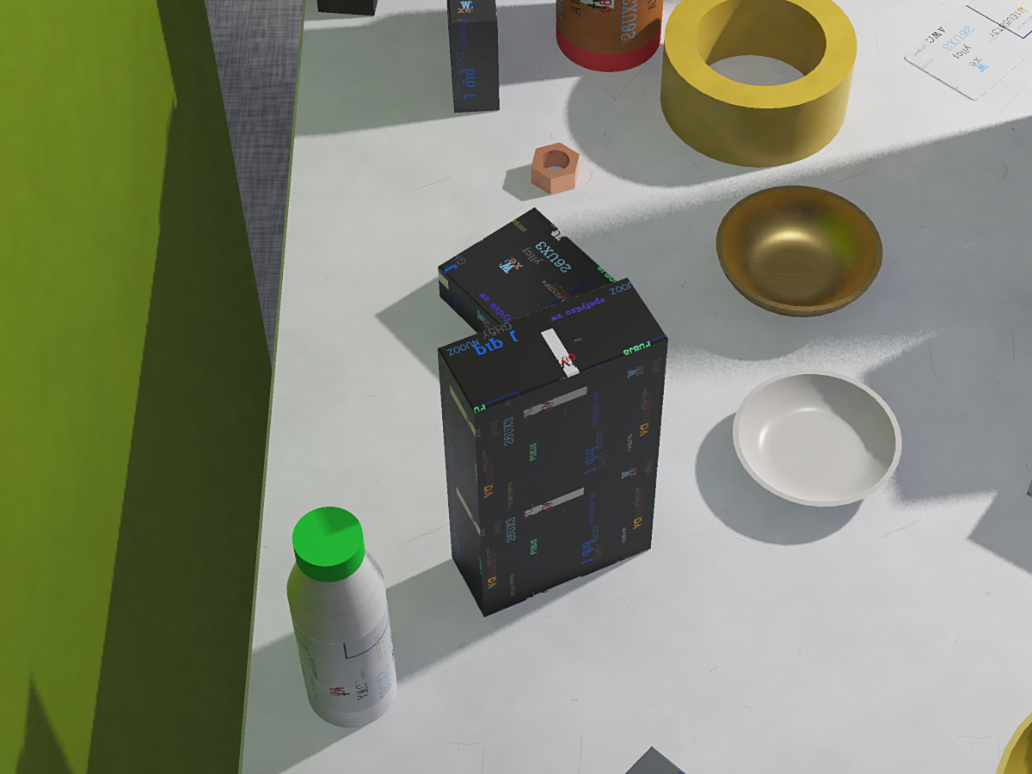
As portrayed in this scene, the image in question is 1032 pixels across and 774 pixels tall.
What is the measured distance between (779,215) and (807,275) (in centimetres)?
4.0

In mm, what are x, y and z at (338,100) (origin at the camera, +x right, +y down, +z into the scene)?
(-107, -172, 1174)

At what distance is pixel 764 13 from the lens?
1166 millimetres

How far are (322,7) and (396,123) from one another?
0.108 metres

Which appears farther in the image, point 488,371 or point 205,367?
point 205,367

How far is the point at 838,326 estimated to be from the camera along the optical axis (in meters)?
1.066

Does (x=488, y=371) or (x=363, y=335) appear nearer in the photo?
(x=488, y=371)

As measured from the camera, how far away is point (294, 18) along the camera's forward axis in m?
2.513

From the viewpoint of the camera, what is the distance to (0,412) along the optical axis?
32.52 inches

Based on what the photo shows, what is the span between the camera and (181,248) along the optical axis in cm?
126.9

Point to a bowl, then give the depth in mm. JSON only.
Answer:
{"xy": [817, 438], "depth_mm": 1016}

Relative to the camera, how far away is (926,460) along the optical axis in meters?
1.012

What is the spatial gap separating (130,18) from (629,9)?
0.946 ft

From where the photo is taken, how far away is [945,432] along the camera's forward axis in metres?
1.023

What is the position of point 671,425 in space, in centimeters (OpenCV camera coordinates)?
(8.1, 2.0, 102.7)

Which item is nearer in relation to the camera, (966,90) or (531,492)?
(531,492)

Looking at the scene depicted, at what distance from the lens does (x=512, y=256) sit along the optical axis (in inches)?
41.82

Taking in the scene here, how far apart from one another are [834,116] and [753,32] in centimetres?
8.4
